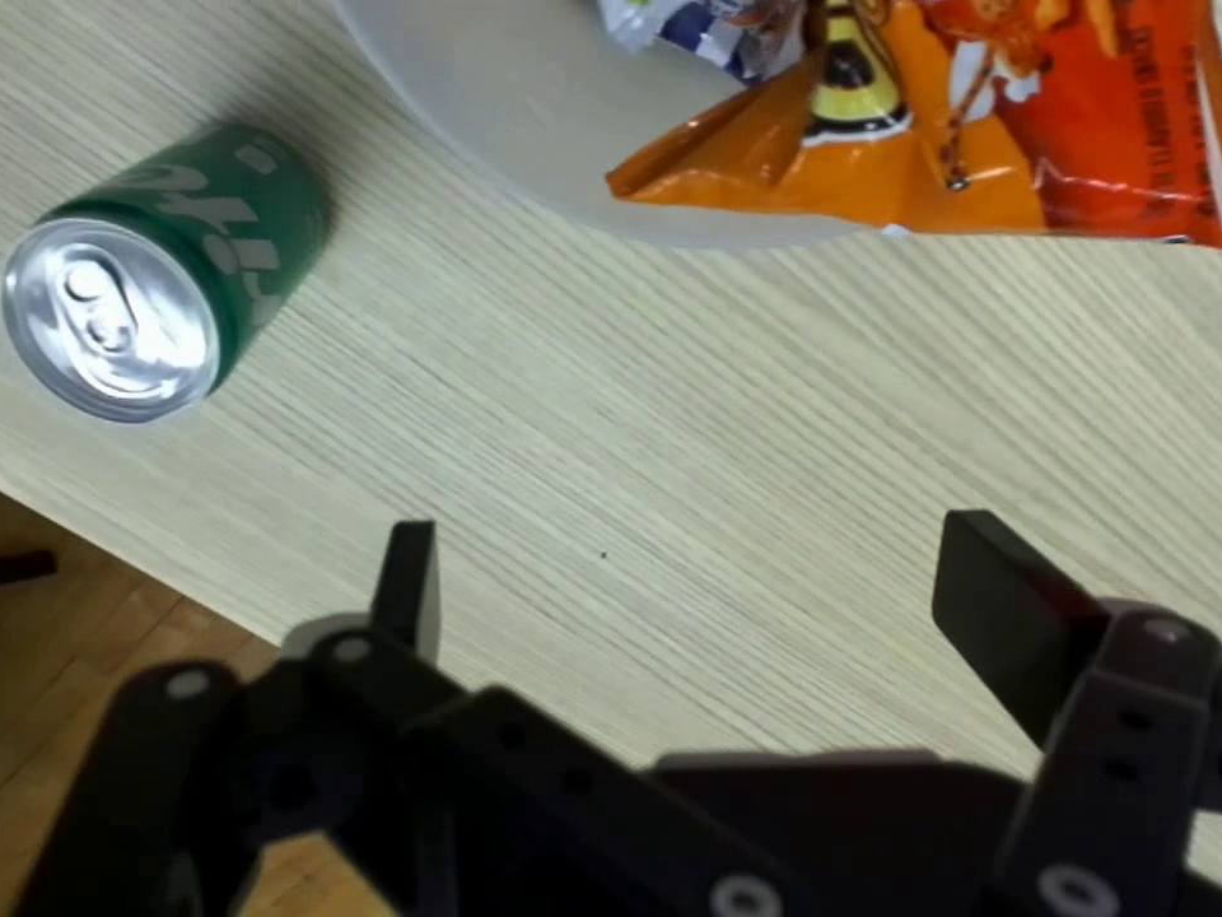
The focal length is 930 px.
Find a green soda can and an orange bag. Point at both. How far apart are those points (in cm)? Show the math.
Green soda can: at (250, 231), depth ~ 24.6 cm
Orange bag: at (1115, 127), depth ~ 17.0 cm
Difference in the image plane ~ 18.0 cm
Depth difference = 24.6 - 17.0 = 7.6 cm
Distance = sqrt(difference in the image plane**2 + depth difference**2) = sqrt(18.0**2 + 7.6**2) = 19.5 cm
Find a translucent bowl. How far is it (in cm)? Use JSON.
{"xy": [505, 139], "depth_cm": 22.9}
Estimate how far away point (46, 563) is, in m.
1.347
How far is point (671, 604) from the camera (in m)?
0.390
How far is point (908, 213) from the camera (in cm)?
17.7
